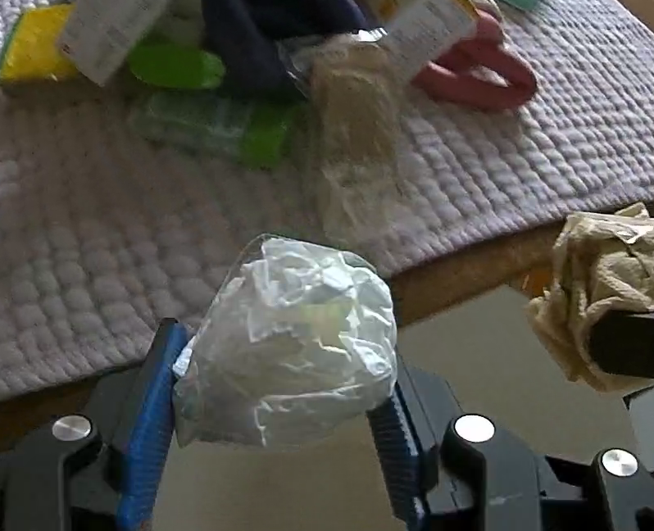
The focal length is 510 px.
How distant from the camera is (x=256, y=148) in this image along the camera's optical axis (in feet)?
0.618

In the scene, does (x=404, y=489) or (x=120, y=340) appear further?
(x=120, y=340)

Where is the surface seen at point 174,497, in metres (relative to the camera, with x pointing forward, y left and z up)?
(0.141, 0.045, -0.073)

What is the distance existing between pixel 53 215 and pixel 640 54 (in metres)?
0.414

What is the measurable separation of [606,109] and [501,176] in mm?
117

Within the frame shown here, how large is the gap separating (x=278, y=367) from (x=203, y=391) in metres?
0.016

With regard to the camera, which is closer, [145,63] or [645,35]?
[145,63]

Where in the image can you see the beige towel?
[634, 263]

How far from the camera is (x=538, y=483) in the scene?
0.239ft

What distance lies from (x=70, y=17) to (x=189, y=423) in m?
0.153

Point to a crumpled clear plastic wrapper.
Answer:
(286, 345)

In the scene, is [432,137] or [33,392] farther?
[432,137]

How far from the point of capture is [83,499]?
64mm

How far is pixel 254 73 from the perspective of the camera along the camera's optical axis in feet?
0.591

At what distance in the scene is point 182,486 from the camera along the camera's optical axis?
144 millimetres

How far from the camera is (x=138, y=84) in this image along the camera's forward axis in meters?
0.209

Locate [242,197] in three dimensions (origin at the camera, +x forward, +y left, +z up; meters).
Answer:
(0.190, 0.032, 0.026)

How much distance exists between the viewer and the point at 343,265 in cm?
10.4

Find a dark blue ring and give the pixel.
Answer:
[274, 9]

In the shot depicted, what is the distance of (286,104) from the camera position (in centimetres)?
19.5
